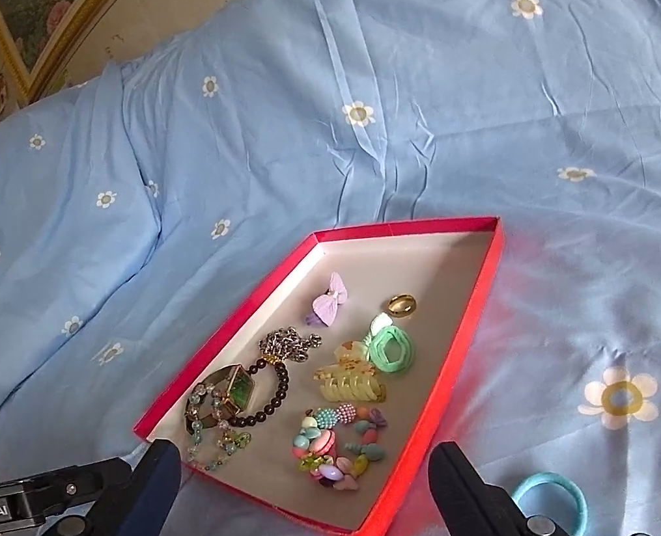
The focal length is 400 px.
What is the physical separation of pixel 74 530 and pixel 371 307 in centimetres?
29.3

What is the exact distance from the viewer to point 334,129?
0.606 m

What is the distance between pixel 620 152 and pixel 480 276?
0.303 meters

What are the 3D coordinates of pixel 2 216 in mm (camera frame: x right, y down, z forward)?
(-722, -154, 672)

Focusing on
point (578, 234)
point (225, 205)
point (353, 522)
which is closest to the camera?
point (353, 522)

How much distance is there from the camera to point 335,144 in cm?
61.3

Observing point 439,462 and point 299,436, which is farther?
point 299,436

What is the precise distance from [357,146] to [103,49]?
111.2cm

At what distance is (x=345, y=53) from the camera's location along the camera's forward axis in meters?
0.587

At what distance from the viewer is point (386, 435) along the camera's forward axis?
213 mm

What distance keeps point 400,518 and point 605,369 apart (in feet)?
0.475

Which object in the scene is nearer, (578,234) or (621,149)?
(578,234)

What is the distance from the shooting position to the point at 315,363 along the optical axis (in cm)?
29.9

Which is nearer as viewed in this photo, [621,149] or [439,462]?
[439,462]

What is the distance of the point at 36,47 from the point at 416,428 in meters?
1.915

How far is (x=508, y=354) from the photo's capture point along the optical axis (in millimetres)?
230

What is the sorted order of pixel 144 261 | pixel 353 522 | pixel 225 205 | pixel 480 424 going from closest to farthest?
1. pixel 353 522
2. pixel 480 424
3. pixel 225 205
4. pixel 144 261

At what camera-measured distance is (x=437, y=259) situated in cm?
36.0

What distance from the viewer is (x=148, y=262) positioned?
2.704 feet

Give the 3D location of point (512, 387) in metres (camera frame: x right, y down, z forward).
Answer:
(0.105, 0.064, 0.205)

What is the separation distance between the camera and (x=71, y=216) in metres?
0.781

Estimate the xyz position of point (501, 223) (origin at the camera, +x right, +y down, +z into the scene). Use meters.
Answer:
(0.147, -0.043, 0.325)

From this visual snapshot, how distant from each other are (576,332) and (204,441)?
0.884 feet
